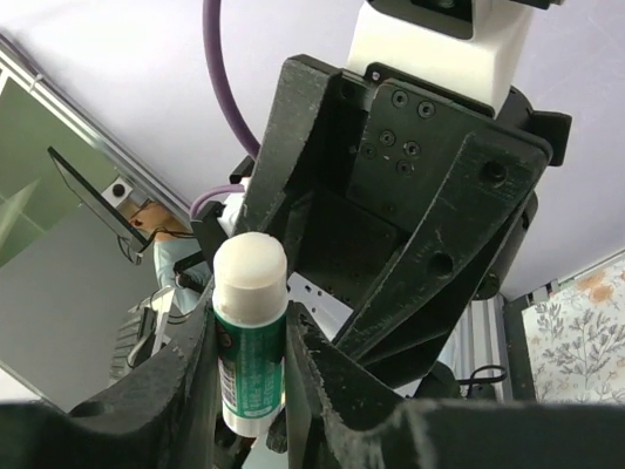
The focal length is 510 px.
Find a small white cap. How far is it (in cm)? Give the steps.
Pixel: (251, 262)
Endpoints: (249, 232), (249, 326)
Size in pixels = 326 - 232 = 94 px
True size ≈ 2.3 cm
Depth = focal length * true size / size in pixels = 510 * 2.3 / 94 = 12.5 cm
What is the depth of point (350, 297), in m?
0.22
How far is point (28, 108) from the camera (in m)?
2.94
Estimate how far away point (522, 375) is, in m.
0.65
